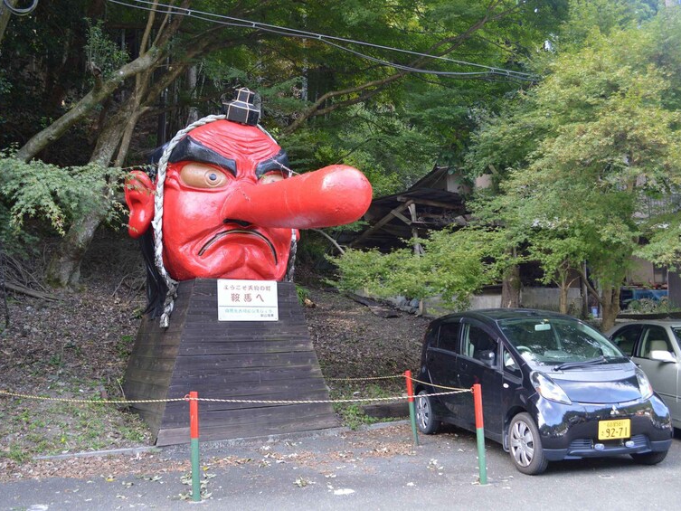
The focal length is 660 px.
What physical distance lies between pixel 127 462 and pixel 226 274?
2379 millimetres

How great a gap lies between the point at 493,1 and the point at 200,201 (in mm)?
8314

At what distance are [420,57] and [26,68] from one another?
8.99 meters

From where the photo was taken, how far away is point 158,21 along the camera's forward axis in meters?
14.1

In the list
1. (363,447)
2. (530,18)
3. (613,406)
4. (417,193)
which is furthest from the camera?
(417,193)

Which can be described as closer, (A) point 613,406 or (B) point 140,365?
(A) point 613,406

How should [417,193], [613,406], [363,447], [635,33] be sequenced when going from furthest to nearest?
[417,193] → [635,33] → [363,447] → [613,406]

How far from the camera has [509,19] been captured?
13.7m

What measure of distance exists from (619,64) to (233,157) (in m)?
5.36

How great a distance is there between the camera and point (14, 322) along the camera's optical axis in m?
10.9

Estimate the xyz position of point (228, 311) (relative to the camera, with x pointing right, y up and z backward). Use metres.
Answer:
(-1.34, -0.67, -7.87)

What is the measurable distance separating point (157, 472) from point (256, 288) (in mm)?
2492

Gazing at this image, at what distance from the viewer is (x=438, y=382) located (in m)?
8.33

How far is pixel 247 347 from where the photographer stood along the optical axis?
7951 mm

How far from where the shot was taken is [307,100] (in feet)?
52.0

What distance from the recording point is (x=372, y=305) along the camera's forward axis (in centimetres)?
1742

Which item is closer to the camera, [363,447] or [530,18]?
[363,447]

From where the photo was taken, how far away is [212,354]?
7708 mm

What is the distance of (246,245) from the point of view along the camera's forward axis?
7982 millimetres

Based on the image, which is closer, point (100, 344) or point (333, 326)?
point (100, 344)

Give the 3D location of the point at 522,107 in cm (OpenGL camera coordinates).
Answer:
(352, 287, -1267)

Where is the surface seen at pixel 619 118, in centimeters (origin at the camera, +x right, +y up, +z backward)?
(339, 166, -794)

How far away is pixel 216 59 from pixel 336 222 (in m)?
9.84
